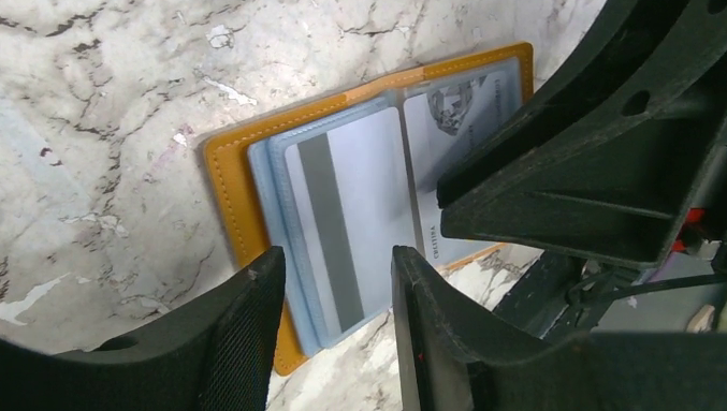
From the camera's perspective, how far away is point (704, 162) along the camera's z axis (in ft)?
0.47

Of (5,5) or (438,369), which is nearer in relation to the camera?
(438,369)

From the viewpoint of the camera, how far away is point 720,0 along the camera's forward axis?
12.6cm

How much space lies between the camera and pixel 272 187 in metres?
0.17

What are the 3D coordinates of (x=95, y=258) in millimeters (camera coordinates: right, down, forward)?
(-81, 16, 140)

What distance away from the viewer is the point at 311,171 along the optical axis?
171mm

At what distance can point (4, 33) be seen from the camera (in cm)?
11.4

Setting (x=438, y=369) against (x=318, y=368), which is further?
(x=318, y=368)

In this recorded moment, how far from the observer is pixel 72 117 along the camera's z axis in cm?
12.7

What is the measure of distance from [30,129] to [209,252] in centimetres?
6.5

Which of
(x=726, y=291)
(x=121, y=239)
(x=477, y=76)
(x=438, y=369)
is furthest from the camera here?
(x=726, y=291)

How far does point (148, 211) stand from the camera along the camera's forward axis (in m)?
0.15

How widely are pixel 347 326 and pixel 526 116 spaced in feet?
0.38

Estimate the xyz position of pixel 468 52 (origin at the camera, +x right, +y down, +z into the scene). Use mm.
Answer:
(51, -74, 224)

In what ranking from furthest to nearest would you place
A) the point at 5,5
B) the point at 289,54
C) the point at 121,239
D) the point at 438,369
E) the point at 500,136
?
the point at 500,136 > the point at 289,54 > the point at 121,239 > the point at 5,5 > the point at 438,369

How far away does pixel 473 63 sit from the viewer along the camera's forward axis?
0.682 feet

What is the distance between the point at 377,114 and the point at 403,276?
0.282 ft

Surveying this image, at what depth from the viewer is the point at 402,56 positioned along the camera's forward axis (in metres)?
0.20

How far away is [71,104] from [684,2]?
198 millimetres

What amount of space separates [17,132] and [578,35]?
0.29 metres

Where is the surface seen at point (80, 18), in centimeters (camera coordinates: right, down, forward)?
(-7.6, -5.0, 12.3)

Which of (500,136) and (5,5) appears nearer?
(5,5)
